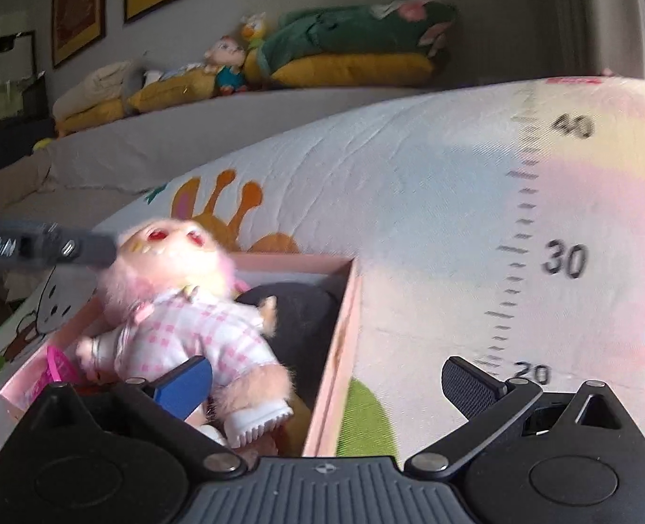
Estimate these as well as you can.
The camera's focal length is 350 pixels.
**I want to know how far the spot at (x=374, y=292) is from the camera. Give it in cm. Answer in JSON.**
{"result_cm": 27.1}

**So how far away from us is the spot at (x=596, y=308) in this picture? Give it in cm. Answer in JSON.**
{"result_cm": 18.8}

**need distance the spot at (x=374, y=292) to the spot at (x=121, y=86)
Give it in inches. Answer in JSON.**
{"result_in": 61.7}

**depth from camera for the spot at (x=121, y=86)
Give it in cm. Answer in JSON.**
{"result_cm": 124.3}

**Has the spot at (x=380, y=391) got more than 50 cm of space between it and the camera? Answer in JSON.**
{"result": false}

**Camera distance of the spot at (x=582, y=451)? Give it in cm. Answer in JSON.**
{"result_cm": 4.7}

